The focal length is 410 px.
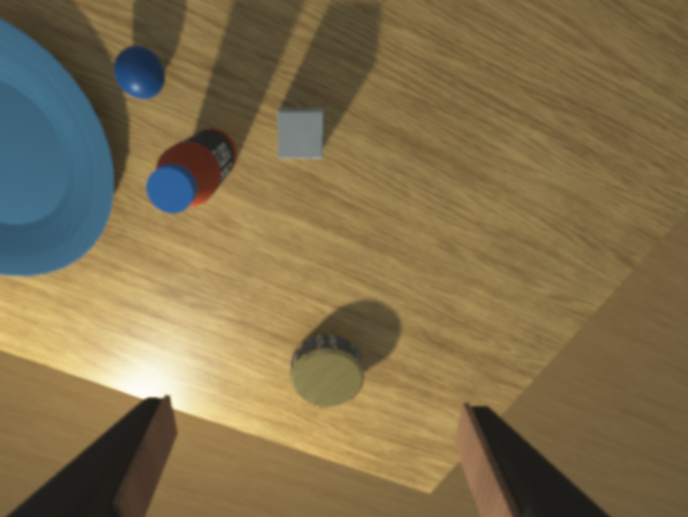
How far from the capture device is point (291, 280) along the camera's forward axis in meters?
0.445

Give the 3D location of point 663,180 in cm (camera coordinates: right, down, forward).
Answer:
(30.5, -7.3, 43.7)

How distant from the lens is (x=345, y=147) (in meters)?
0.395

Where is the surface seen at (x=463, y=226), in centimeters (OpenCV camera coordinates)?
(11.9, -3.1, 43.7)

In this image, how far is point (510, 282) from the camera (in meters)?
0.469

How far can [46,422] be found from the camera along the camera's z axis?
147.0 centimetres

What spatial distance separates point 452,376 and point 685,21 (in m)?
0.393

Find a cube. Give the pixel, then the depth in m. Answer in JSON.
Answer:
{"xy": [301, 132], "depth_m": 0.349}

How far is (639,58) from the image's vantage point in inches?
15.34

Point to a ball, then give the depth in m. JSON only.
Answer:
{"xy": [140, 72], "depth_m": 0.318}

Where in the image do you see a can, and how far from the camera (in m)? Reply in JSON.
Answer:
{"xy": [326, 371], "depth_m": 0.455}

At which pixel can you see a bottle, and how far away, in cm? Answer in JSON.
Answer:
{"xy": [191, 171], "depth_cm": 27.1}

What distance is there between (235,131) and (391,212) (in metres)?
0.170

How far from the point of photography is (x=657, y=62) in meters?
0.393

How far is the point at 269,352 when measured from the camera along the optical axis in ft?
1.577

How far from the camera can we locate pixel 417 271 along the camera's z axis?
1.488 feet
